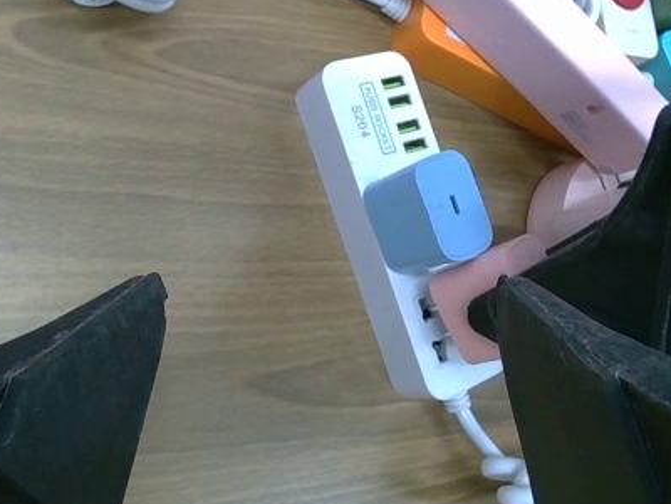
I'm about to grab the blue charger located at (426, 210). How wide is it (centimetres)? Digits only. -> 4.7
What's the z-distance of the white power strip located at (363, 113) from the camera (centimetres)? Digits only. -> 29.3
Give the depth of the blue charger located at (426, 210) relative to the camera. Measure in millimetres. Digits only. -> 249
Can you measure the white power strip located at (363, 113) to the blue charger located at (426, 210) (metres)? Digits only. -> 0.067
